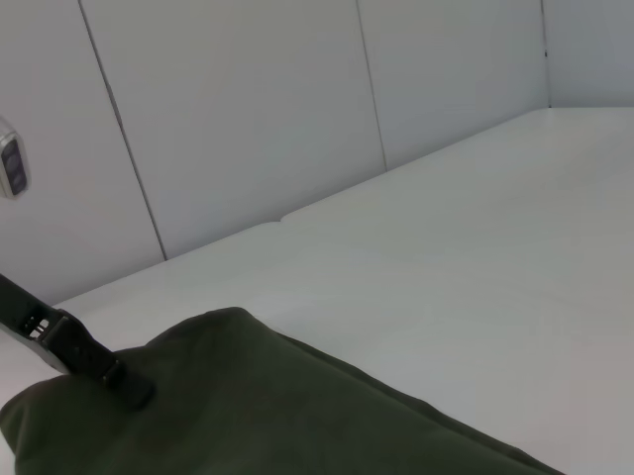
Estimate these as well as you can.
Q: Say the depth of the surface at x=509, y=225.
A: Maybe 25.1 inches.
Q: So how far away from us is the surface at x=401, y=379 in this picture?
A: Close to 16.3 inches.
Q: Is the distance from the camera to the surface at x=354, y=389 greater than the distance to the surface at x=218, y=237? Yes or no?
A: No
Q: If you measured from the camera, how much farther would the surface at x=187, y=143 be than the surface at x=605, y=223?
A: The surface at x=187, y=143 sits 8.3 inches further back.
